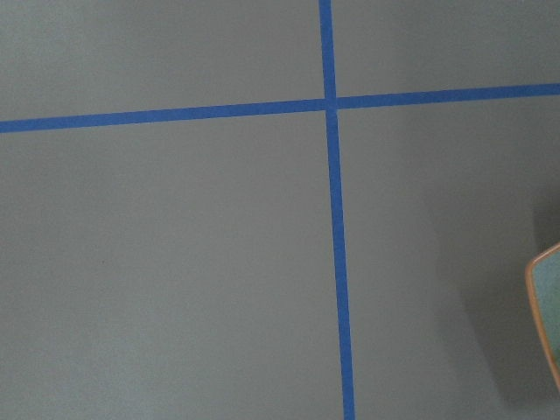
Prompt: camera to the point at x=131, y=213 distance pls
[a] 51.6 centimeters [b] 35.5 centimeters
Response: b

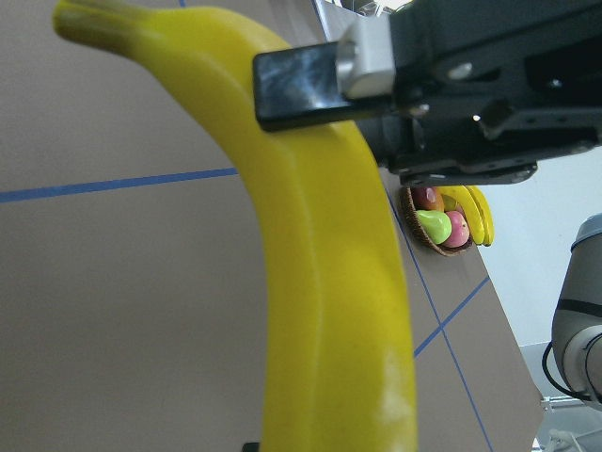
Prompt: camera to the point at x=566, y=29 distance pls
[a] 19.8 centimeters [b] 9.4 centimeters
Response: b

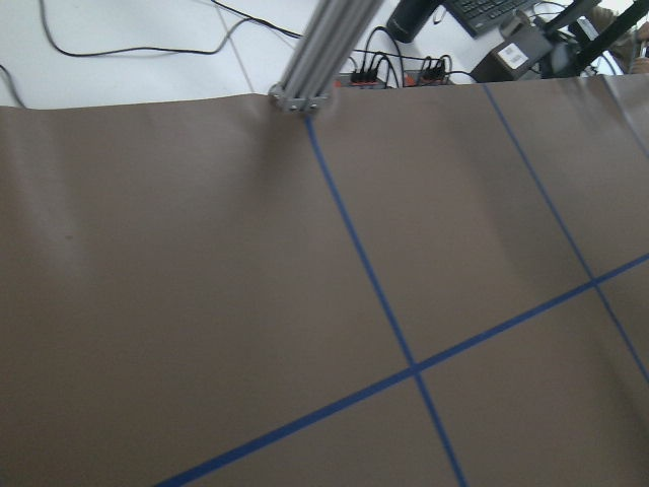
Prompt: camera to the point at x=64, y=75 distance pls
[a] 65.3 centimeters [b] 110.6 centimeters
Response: a

